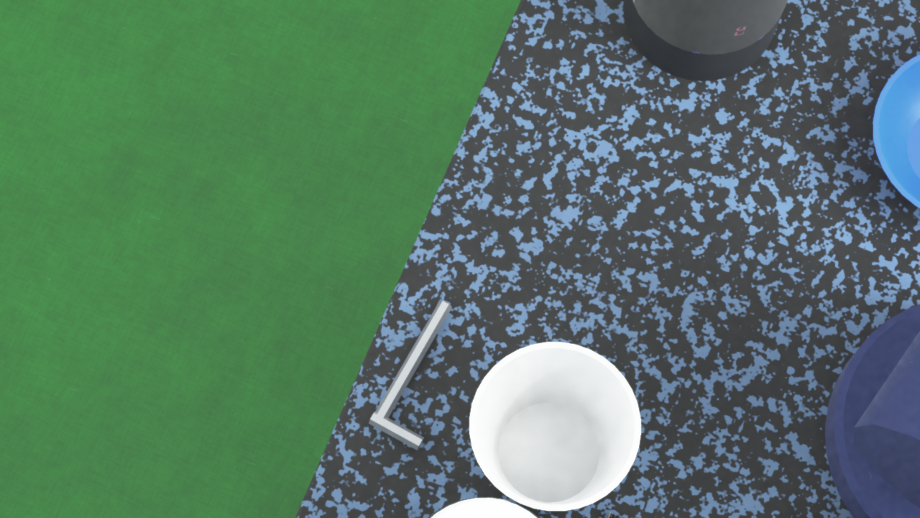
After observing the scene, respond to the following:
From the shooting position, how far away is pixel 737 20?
3.387ft

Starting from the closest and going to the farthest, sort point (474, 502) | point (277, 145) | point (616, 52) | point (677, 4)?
1. point (474, 502)
2. point (677, 4)
3. point (616, 52)
4. point (277, 145)

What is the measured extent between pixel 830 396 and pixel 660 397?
0.299ft

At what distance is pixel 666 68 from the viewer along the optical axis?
1110 mm

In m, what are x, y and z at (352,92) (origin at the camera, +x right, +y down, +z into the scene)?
(-0.097, -0.150, 1.793)

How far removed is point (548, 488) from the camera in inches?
41.20

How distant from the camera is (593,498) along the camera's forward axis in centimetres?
97.2

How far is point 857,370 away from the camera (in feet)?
3.386

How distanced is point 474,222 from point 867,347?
0.730 feet

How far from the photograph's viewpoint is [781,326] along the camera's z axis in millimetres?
1075

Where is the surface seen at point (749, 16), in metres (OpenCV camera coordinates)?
(0.150, -0.126, 1.031)

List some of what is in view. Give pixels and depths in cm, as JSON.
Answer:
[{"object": "hex key", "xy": [405, 377], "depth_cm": 106.0}]

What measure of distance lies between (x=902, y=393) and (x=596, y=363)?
15.8 cm

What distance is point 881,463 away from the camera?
95.9 centimetres

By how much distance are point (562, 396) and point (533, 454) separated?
0.034 m

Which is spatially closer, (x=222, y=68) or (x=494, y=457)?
(x=494, y=457)

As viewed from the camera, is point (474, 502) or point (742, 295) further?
point (742, 295)

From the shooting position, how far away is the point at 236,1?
5.963ft
